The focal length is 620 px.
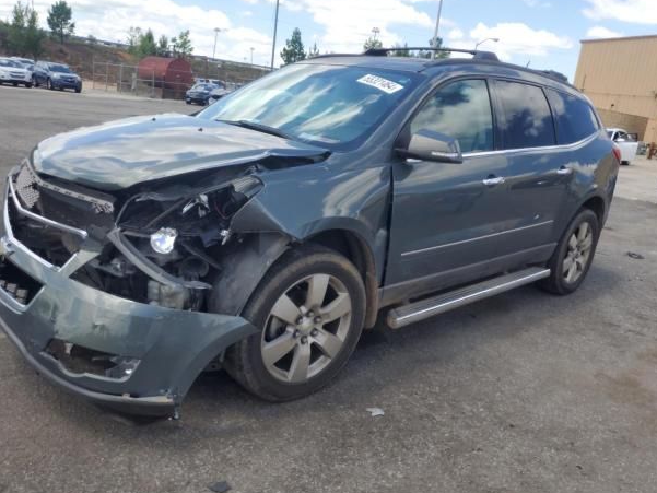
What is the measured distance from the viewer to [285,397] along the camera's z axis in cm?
323

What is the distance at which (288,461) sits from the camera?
2.80 metres

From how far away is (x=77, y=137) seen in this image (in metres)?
3.43

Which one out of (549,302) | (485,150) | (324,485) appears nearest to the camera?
(324,485)

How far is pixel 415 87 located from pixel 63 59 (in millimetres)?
80333

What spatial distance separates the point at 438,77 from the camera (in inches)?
154

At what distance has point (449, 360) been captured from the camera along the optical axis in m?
4.05

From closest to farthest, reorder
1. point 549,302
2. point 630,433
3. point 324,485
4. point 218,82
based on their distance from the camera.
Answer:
point 324,485
point 630,433
point 549,302
point 218,82

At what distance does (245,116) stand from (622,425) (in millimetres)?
2967

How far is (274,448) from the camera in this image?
2.89 m

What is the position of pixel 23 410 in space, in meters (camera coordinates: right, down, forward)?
(-1.44, 0.78, 2.94)

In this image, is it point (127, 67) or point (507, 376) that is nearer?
point (507, 376)

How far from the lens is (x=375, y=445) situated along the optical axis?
2996 millimetres

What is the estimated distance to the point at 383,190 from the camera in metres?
3.46

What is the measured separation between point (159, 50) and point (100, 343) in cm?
7871

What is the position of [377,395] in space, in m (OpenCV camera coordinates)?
(0.28, 0.83, 3.48)

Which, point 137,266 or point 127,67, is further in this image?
point 127,67

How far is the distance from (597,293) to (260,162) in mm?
4174

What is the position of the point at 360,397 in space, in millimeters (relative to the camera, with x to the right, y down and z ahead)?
(175, 834, 3432)

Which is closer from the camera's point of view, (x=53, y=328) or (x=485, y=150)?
(x=53, y=328)

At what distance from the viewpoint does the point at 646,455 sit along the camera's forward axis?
321 cm

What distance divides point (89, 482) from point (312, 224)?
1.48 meters

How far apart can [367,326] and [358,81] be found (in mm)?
1572
